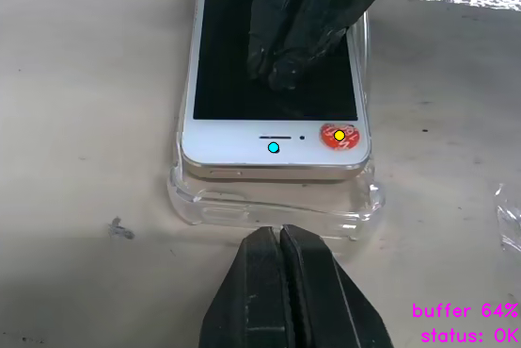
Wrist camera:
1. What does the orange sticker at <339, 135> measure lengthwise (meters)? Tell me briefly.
Roughly 0.011 m at its longest.
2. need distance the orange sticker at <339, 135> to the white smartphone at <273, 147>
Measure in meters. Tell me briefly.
Estimated: 0.020 m.
